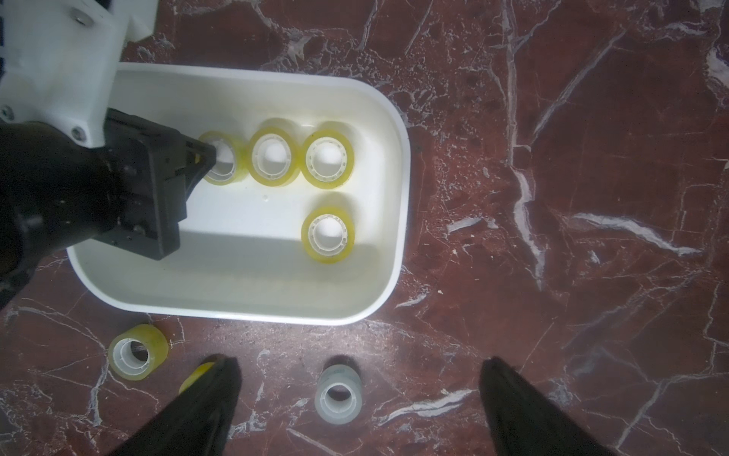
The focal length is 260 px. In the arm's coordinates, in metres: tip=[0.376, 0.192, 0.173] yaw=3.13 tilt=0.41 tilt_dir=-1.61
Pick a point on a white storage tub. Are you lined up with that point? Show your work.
White storage tub: at (241, 271)
Where the gripper would land: (358, 274)
Offset right in the picture ≈ -0.112 m
Offset up in the picture ≈ -0.001 m
Picture right, in the arm's axes = (cos(yaw), sin(yaw)) = (cos(3.13), sin(3.13)) = (-1.000, 0.012)
Picture up, in the arm's axes = (-sin(yaw), cos(yaw)) = (-0.012, -1.000)
Move = offset right * picture right + offset up * picture up = -0.112 * (-1.000, 0.012) + (-0.001) * (-0.012, -1.000) = (0.112, 0.000) m
Goal = tip + move = (0.376, 0.192) + (0.112, 0.000) = (0.488, 0.192) m
Length of the move = sqrt(0.112^2 + 0.000^2) = 0.112 m
Lined up (within 0.02 m)? 0.112 >= 0.02, so no
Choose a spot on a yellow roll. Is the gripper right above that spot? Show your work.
Yellow roll: at (133, 369)
Where the gripper would land: (358, 274)
Offset right in the picture ≈ -0.221 m
Offset up in the picture ≈ -0.094 m
Picture right, in the arm's axes = (cos(yaw), sin(yaw)) = (cos(3.13), sin(3.13)) = (-1.000, 0.012)
Picture up, in the arm's axes = (-sin(yaw), cos(yaw)) = (-0.012, -1.000)
Move = offset right * picture right + offset up * picture up = -0.221 * (-1.000, 0.012) + (-0.094) * (-0.012, -1.000) = (0.222, 0.091) m
Goal = tip + move = (0.376, 0.192) + (0.222, 0.091) = (0.598, 0.283) m
Length of the move = sqrt(0.222^2 + 0.091^2) = 0.240 m
Lined up (within 0.02 m)? 0.240 >= 0.02, so no
